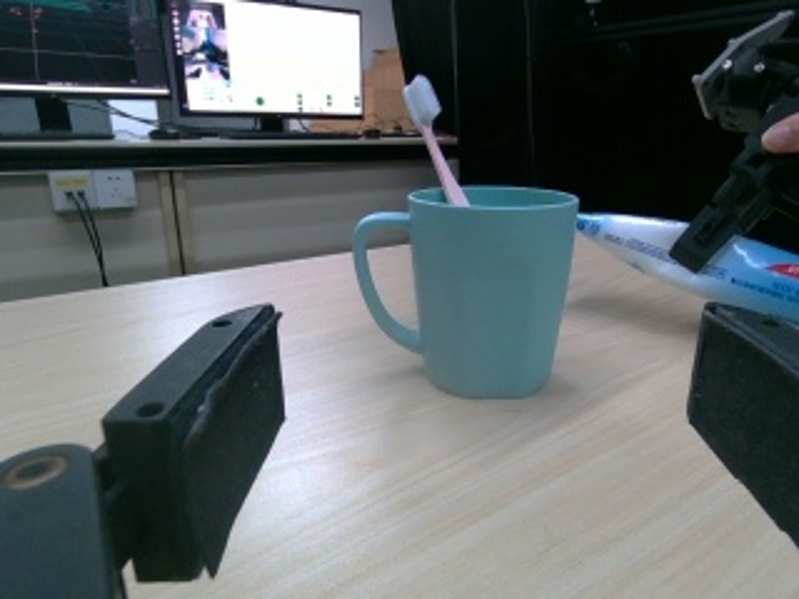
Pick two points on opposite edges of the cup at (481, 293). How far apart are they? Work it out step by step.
True size ≈ 10.8 cm
Edges: (363, 293), (565, 293)
Apparent size = 565 - 363 = 202 px
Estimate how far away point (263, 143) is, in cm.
125.8
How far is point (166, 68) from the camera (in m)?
1.589
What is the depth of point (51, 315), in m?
0.398
